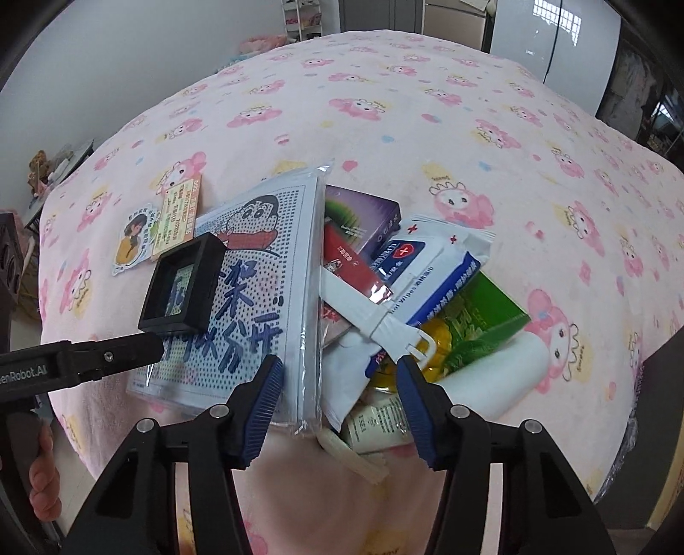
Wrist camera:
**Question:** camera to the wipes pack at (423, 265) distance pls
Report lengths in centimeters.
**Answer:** Looks like 15.6 cm.

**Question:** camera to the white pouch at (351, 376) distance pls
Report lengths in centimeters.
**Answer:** Looks like 13.6 cm.

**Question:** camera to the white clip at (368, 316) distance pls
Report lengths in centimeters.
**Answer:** Looks like 14.1 cm.

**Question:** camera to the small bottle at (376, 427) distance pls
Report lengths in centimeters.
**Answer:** Looks like 14.5 cm.

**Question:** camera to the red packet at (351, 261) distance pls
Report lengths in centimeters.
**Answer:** Looks like 16.5 cm.

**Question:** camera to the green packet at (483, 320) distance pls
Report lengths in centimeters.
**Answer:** Looks like 14.6 cm.

